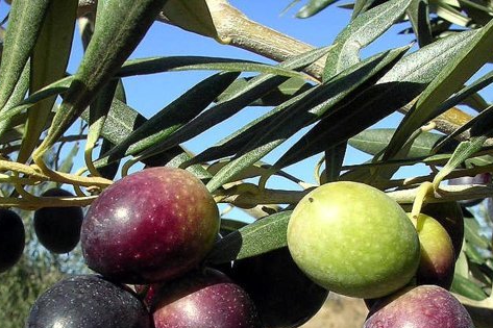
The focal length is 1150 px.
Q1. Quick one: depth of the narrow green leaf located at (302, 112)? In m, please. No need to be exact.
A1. 0.21 metres

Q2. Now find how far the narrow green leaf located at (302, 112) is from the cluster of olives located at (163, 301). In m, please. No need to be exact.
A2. 0.04 metres

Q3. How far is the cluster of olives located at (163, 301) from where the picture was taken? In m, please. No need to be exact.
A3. 0.21 metres

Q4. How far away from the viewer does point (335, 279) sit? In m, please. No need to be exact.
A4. 0.20 metres

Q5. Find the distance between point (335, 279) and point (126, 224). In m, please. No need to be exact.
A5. 0.04 metres

